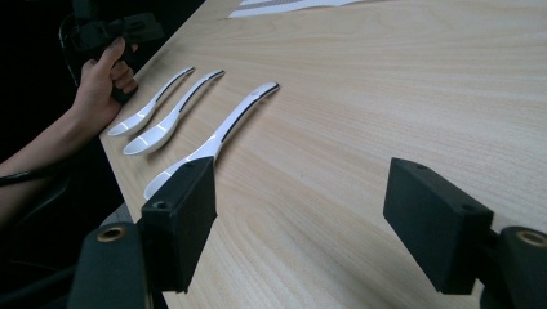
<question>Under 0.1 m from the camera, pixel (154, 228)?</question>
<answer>yes</answer>
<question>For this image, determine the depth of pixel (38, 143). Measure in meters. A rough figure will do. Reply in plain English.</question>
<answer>Pixel (38, 143) has a depth from the camera of 0.39 m.</answer>
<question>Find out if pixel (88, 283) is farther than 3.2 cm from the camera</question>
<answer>yes</answer>
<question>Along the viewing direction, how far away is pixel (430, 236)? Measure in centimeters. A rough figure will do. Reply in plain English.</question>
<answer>Pixel (430, 236) lies at roughly 7 cm from the camera.</answer>
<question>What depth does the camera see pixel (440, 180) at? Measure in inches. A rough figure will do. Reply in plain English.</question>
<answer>In this image, the depth of pixel (440, 180) is roughly 3 in.</answer>
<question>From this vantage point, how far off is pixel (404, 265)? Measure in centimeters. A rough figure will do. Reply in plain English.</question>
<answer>Pixel (404, 265) appears at a camera distance of 11 cm.</answer>
